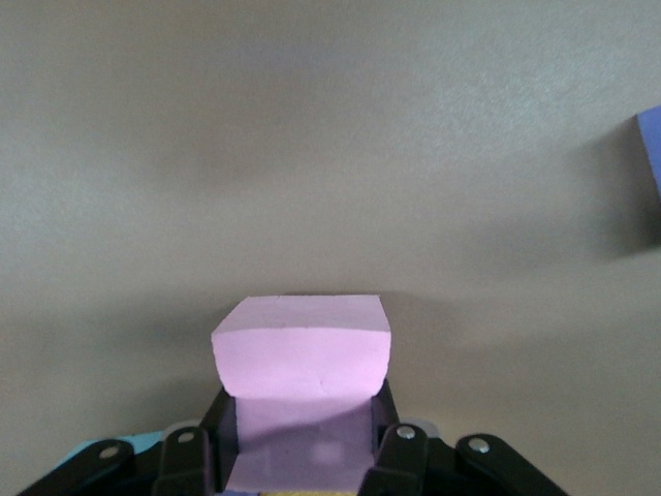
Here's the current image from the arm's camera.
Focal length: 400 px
Query: Given 0.3 m, is point (214, 314) nearer the camera than that? Yes or no?
Result: Yes.
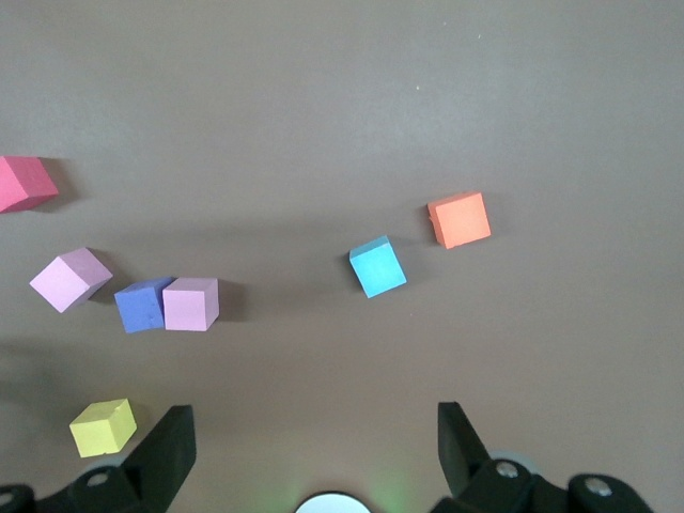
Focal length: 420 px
Query: Given 0.5 m, is point (27, 264) nearer the camera than that? Yes or no?
Result: No.
